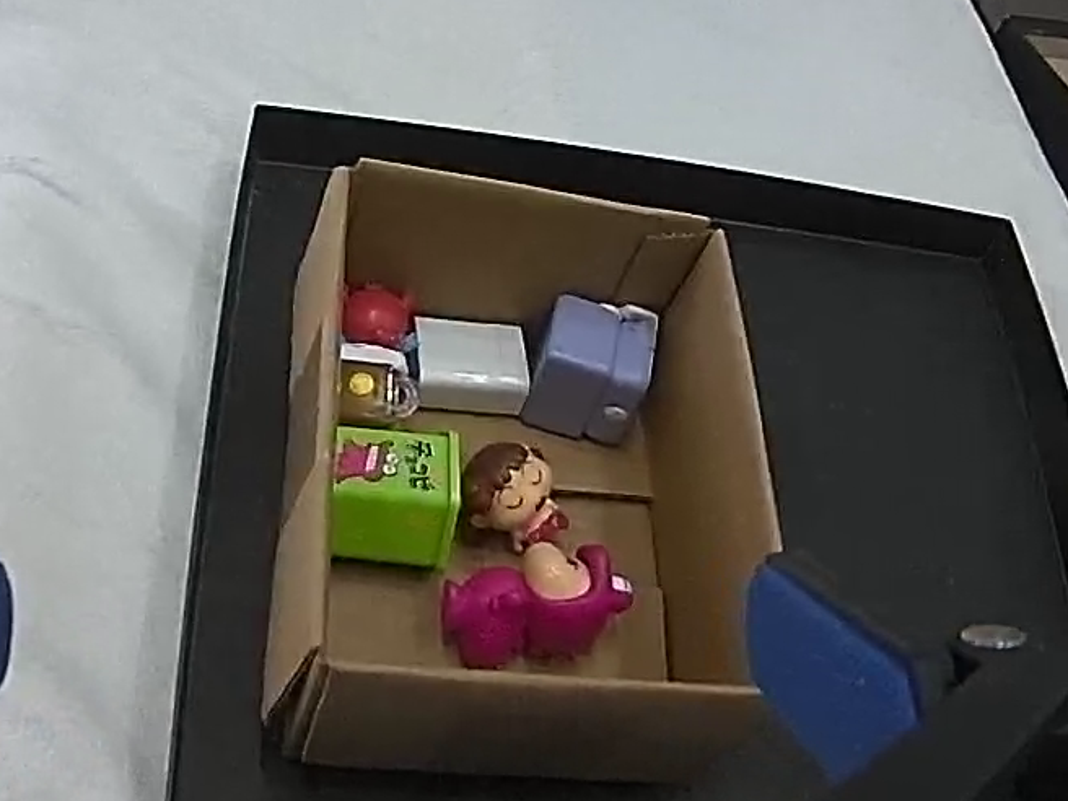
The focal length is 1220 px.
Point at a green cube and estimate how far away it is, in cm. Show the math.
Pixel: (391, 494)
Edge pixels: (387, 565), (401, 429)
Apparent span = √((401 - 387)² + (565 - 429)²) = 137 px
Real span ≈ 4.4 cm
Depth = focal length · real span / apparent span = 1220 · 4.4 / 137 = 39.2 cm
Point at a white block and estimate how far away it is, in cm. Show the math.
Pixel: (471, 365)
Edge pixels: (414, 360), (530, 373)
Apparent span = √((530 - 414)² + (373 - 360)²) = 117 px
Real span ≈ 4.3 cm
Depth = focal length · real span / apparent span = 1220 · 4.3 / 117 = 44.8 cm
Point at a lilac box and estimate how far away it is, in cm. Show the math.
Pixel: (593, 365)
Edge pixels: (574, 439), (612, 305)
Apparent span = √((612 - 574)² + (439 - 305)²) = 139 px
Real span ≈ 5.1 cm
Depth = focal length · real span / apparent span = 1220 · 5.1 / 139 = 44.8 cm
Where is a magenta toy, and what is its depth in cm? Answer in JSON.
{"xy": [536, 604], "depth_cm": 36.8}
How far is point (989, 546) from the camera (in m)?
0.461
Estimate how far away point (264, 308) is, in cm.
47.2
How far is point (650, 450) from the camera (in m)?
0.439
